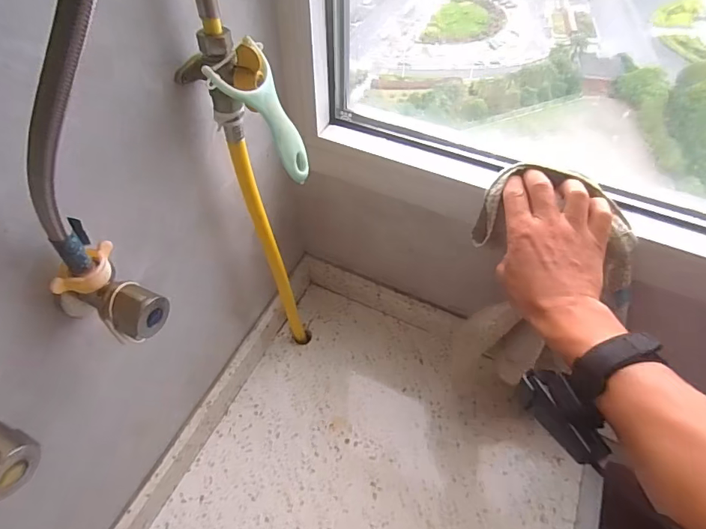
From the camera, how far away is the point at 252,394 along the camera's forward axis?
64.6 centimetres

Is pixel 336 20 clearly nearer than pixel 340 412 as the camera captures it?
Yes

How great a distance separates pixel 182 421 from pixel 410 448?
0.286 meters

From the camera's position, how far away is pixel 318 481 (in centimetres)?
58.0

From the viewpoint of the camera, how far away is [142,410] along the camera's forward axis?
0.483 m

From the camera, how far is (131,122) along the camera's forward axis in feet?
1.073

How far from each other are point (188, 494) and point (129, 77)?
1.581 ft

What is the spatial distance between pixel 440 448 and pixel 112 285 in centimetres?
45.8

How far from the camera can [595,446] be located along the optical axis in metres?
0.355

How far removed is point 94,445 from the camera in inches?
17.26

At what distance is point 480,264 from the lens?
594mm

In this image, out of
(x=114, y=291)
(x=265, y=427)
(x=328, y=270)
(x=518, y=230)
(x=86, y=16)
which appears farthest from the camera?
(x=328, y=270)

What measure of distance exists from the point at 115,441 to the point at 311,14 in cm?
46.5

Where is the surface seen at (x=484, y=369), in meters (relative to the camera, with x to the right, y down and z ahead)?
(0.188, 0.147, 0.668)

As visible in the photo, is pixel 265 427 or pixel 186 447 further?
pixel 265 427

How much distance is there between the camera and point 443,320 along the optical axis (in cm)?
68.1

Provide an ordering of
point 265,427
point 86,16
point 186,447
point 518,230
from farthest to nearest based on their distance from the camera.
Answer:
point 265,427 > point 186,447 > point 518,230 > point 86,16

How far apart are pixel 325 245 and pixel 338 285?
0.085 metres

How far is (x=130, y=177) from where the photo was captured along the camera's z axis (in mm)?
343

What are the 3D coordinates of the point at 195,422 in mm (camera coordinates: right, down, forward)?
(-193, 192, 573)

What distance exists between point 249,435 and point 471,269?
0.364 m

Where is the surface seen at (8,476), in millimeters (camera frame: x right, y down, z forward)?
(-190, 116, 257)

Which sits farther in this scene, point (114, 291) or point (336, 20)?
point (336, 20)
